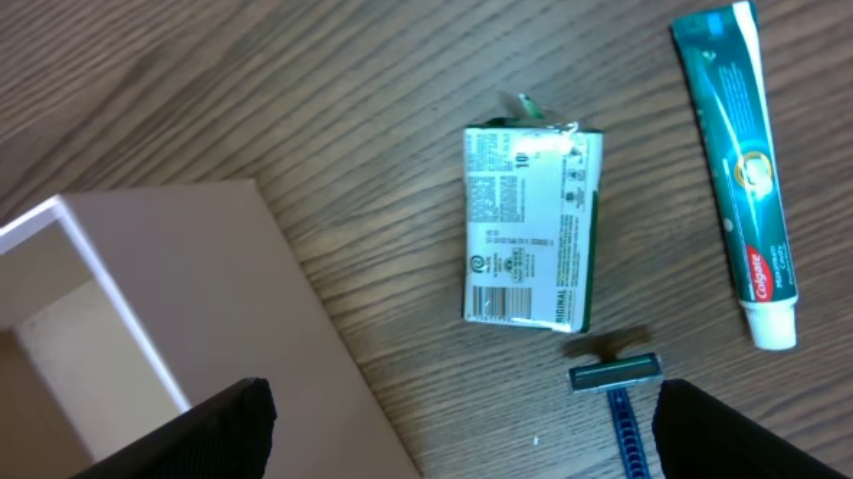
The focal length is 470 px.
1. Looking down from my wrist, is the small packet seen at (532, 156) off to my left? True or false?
False.
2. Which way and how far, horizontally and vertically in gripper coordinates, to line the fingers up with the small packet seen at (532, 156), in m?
Go 0.031m right and 0.021m up.
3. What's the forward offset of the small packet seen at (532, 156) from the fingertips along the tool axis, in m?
0.115m forward.
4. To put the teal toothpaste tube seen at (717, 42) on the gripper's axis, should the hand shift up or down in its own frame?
Shift up.
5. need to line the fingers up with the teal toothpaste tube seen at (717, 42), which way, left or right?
Confirmed: right.
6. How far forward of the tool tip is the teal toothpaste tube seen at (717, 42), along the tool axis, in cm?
13.7cm or so.
